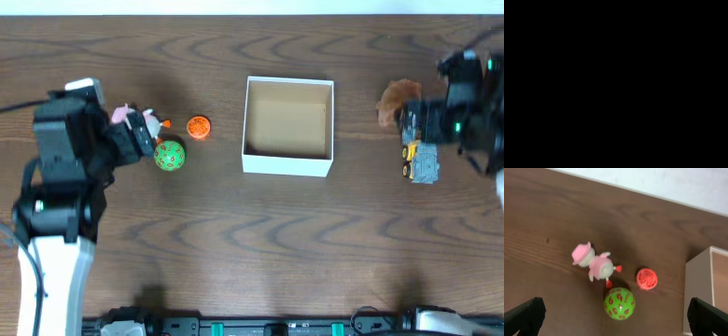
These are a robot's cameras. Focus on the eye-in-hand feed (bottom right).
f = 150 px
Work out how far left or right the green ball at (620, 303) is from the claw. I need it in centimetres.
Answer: right: 1.2cm
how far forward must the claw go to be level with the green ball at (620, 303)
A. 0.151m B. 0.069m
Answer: A. 0.151m
